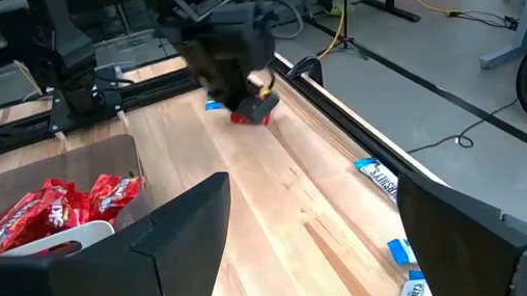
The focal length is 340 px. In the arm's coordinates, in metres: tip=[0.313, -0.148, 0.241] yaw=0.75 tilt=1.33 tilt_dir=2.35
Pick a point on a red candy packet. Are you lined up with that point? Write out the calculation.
Red candy packet: at (115, 190)
Going straight down, the gripper lands: below the image
Gap right in the image: about -0.231 m
Gap up in the image: about 0.201 m
Image right, in the arm's axes = (cos(yaw), sin(yaw)) = (cos(0.75), sin(0.75)) = (0.732, 0.682)
Image up, in the arm's axes = (-sin(yaw), cos(yaw)) = (-0.682, 0.732)
Move = gap right * image right + gap up * image up = -0.231 * (0.732, 0.682) + 0.201 * (-0.682, 0.732) = (-0.306, -0.010) m
Target = tip + move = (0.313, -0.148) + (-0.306, -0.010) = (0.007, -0.158) m
Distance to move = sqrt((-0.306)^2 + (-0.010)^2) = 0.306 m
Lined up (within 0.02 m)? 0.306 >= 0.02, so no
